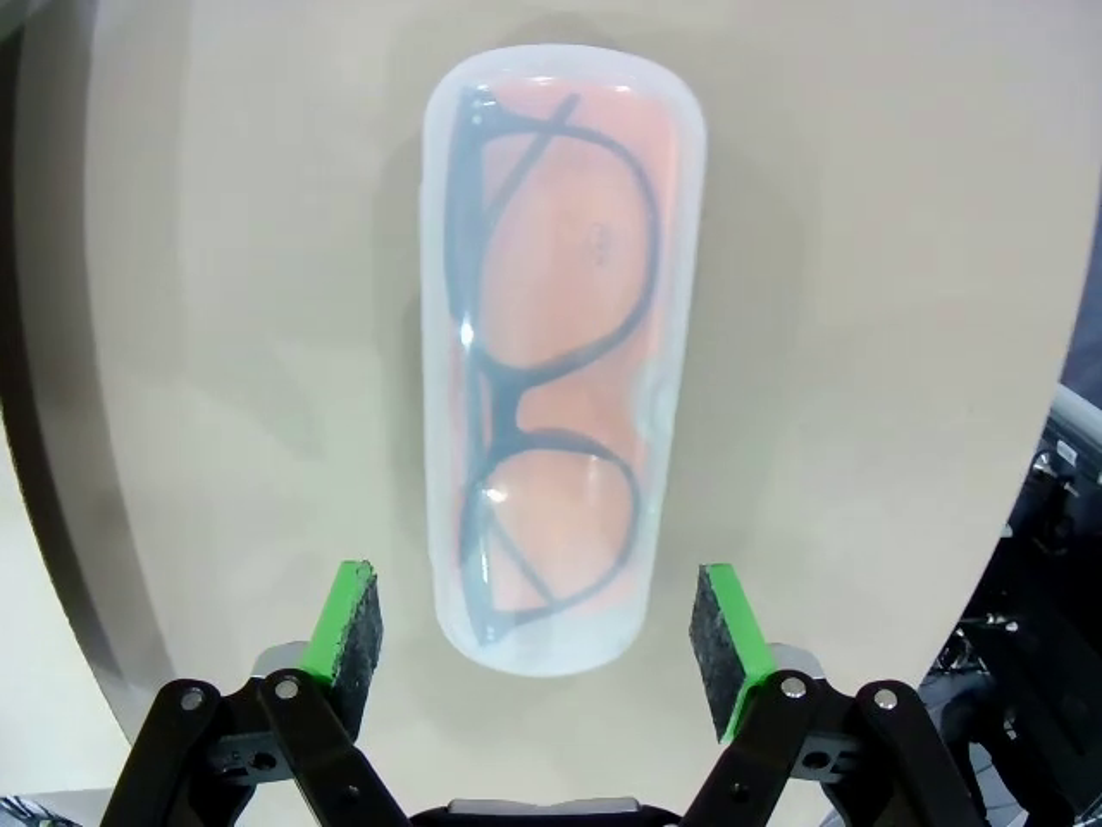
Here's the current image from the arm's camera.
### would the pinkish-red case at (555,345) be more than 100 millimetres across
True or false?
false

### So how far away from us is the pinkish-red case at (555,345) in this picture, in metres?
about 0.149 metres

